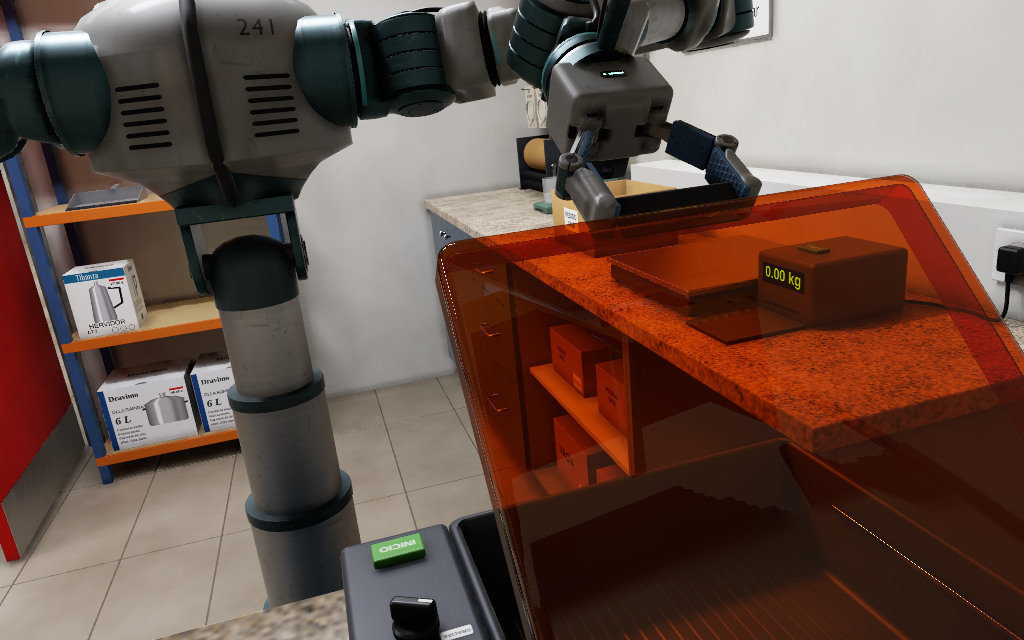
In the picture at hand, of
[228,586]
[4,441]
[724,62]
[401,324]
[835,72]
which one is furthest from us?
[401,324]

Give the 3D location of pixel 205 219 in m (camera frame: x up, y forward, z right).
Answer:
(0.115, 0.806, -0.351)

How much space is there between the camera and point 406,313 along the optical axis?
3470mm

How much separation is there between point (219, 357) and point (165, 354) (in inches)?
14.33

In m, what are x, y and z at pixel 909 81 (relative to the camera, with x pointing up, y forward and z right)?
(0.469, 1.383, 0.782)

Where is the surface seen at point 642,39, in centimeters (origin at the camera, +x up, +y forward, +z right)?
(24.1, 60.5, 11.2)

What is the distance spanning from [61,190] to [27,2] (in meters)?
0.716

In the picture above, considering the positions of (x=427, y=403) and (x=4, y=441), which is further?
(x=427, y=403)

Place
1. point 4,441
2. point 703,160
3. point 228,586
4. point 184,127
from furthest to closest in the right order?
point 4,441 > point 228,586 > point 184,127 > point 703,160

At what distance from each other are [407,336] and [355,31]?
9.074ft

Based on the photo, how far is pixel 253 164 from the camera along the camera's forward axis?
2.474 feet

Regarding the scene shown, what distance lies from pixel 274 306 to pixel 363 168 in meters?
2.507

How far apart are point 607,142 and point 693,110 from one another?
5.981ft

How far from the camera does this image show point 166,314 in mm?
2928

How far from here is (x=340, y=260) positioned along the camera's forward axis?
10.869ft

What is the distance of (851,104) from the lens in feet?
5.042

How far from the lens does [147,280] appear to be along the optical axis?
121.90 inches

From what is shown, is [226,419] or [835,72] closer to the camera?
[835,72]

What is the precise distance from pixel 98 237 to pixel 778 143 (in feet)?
8.939

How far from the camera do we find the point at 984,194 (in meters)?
1.215

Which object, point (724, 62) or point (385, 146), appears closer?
point (724, 62)

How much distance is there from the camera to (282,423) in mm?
881

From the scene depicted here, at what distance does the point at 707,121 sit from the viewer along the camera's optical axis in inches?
82.04
